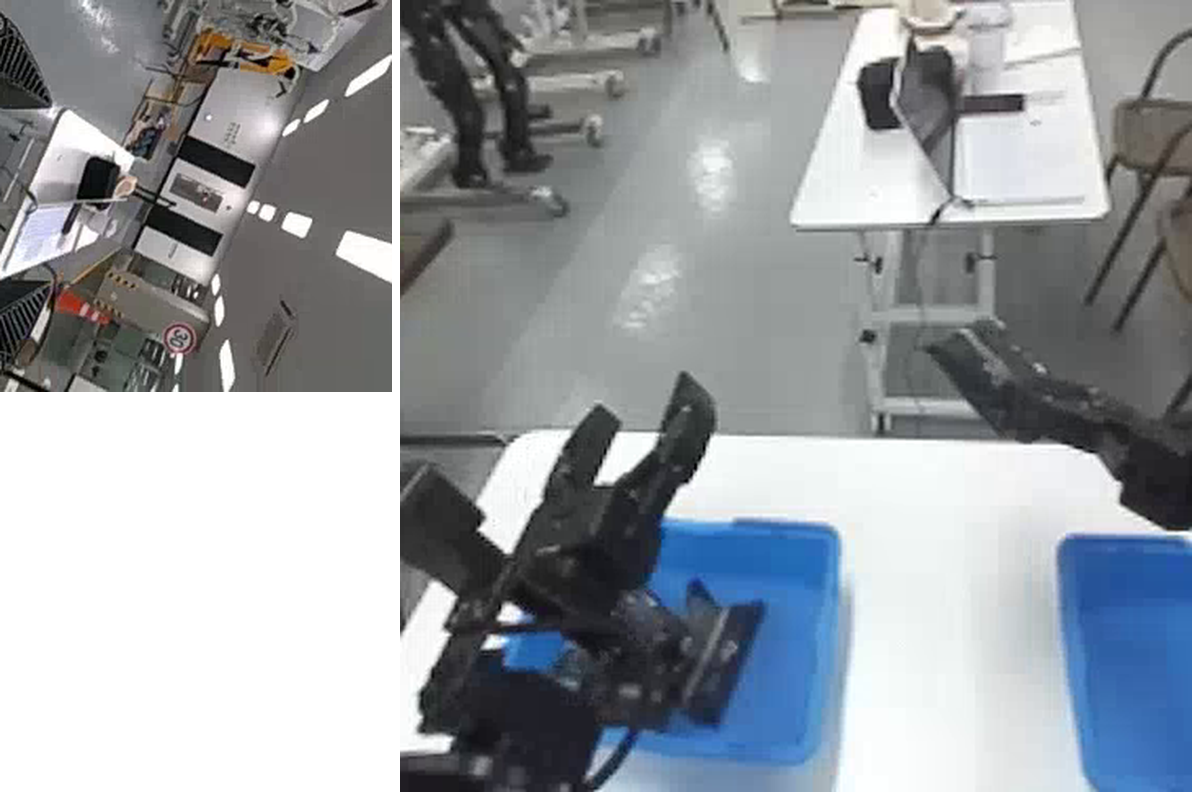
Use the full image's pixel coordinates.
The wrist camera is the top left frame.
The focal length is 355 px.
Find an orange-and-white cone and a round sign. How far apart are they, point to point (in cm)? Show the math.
Orange-and-white cone: pixel (82, 307), depth ≈ 460.7 cm
Round sign: pixel (180, 337), depth ≈ 475.6 cm
Difference across the image ≈ 135.7 cm
Depth difference = 475.6 - 460.7 = 14.9 cm
Total distance = √(difference across the image² + depth difference²) = √(135.7² + 14.9²) = 136.5 cm
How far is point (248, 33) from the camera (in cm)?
373.7
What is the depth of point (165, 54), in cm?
454.6
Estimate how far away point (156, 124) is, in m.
5.62
